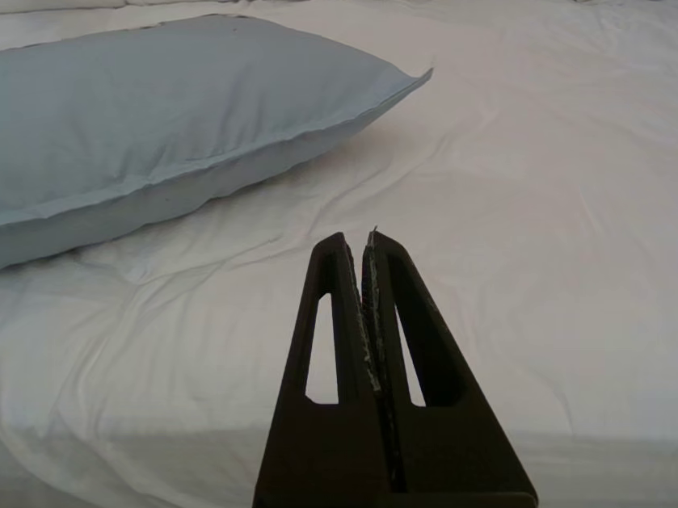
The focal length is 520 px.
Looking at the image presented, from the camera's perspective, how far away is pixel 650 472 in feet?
1.30

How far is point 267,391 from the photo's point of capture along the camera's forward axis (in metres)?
0.40

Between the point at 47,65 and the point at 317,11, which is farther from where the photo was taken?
the point at 317,11

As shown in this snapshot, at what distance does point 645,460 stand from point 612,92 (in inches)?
21.87

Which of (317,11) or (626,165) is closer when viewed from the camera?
(626,165)

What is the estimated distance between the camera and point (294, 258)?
0.49 meters

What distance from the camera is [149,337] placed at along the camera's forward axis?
0.43 metres

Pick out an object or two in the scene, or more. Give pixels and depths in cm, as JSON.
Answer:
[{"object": "penguin pillow", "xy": [72, 139], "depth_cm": 41.7}]

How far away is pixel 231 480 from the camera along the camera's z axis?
40.8 centimetres

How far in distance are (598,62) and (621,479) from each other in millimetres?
675

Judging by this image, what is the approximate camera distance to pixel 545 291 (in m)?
0.47

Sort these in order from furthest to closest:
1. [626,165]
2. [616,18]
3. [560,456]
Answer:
[616,18] → [626,165] → [560,456]

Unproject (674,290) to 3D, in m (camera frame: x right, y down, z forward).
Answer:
(0.296, 0.032, 0.466)

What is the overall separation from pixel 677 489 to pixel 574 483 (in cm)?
8.0

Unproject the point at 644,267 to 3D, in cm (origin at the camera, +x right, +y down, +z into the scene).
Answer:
(28.1, 1.3, 48.6)

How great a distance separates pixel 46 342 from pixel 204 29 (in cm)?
33.0

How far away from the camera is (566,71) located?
814mm

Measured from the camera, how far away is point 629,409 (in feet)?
1.30
